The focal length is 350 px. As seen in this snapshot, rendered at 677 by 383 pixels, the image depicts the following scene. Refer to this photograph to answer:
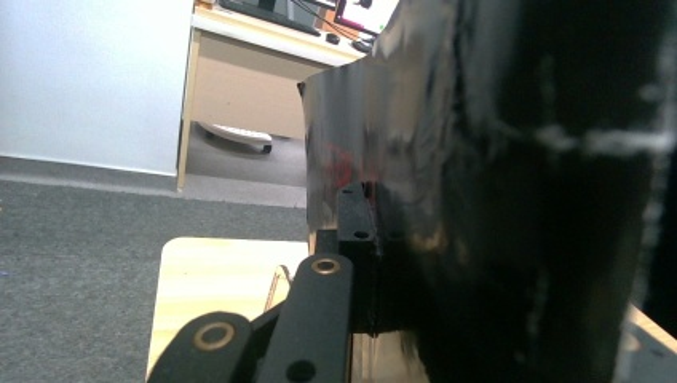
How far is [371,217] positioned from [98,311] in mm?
1144

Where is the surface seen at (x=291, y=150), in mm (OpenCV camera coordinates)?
(-302, -261, 2206)

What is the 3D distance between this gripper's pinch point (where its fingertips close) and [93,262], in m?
1.266

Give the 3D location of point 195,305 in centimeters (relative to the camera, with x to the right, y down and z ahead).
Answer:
(-14.6, 11.6, 35.1)

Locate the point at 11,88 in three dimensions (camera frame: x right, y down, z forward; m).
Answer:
(-1.101, -0.348, 1.160)

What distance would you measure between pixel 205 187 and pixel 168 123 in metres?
0.341

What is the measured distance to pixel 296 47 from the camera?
4.388ft

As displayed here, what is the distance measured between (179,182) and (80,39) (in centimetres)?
61.3

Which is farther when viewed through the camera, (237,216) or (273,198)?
(273,198)

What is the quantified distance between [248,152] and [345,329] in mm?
2032

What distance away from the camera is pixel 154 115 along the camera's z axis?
1.333 meters

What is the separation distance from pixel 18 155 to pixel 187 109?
629 mm

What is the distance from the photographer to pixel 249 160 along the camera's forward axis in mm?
1928

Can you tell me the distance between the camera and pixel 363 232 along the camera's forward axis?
0.289 feet

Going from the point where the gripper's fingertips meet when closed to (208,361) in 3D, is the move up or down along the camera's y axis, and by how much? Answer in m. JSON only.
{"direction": "down", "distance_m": 0.019}

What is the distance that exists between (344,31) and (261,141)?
0.750 m

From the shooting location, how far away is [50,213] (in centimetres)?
119.3

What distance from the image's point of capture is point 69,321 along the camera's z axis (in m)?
0.911

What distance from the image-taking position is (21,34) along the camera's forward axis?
1090mm

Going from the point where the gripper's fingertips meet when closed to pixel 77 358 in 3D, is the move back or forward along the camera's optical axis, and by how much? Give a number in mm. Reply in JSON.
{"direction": "forward", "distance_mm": 728}

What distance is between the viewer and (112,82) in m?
1.231

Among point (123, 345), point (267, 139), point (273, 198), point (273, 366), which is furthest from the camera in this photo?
point (267, 139)

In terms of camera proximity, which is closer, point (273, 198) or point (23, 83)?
point (23, 83)

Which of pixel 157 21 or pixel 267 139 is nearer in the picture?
pixel 157 21

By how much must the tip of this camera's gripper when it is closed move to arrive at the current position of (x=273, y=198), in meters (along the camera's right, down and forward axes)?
(-0.327, 0.026, 1.577)

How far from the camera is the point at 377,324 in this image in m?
0.092

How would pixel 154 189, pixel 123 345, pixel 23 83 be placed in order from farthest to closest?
pixel 154 189, pixel 23 83, pixel 123 345
